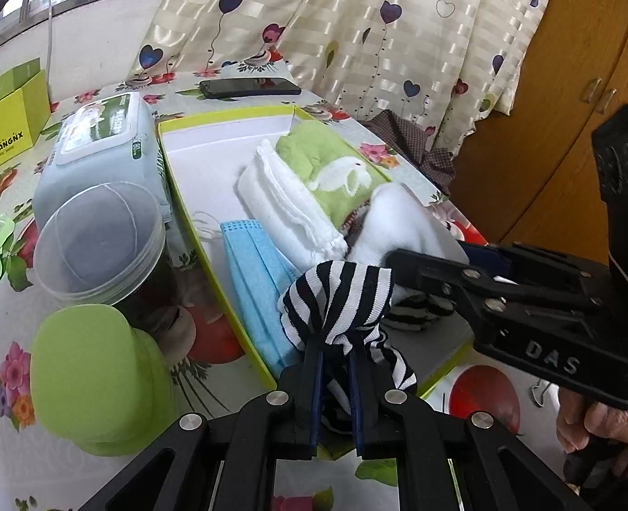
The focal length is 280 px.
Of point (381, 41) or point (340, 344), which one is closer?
point (340, 344)

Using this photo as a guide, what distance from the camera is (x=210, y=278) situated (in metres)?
0.146

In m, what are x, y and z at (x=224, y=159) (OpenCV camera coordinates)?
(-0.084, -0.090, 0.243)

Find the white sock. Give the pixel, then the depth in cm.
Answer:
[403,223], 13.7 cm

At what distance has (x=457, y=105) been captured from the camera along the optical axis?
0.681 m

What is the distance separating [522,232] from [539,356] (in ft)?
2.993

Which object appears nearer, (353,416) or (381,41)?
(353,416)

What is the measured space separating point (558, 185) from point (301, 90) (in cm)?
77.1

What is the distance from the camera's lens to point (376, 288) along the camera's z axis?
11.1cm

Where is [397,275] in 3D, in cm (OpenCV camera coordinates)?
(4.2, 1.0, 13.9)

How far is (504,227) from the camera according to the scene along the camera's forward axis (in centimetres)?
78.9

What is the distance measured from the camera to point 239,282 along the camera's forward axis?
12.8 centimetres

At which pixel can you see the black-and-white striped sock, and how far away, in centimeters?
[338, 301], 10.9 centimeters

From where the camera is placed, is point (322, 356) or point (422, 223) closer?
point (322, 356)

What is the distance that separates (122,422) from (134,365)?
1.9cm

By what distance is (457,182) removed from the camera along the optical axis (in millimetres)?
883

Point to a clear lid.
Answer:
(101, 238)

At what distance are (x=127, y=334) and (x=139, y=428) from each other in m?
0.031

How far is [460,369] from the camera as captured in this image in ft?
0.516

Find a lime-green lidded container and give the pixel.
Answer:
(92, 370)

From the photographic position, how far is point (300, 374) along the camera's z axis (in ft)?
0.301
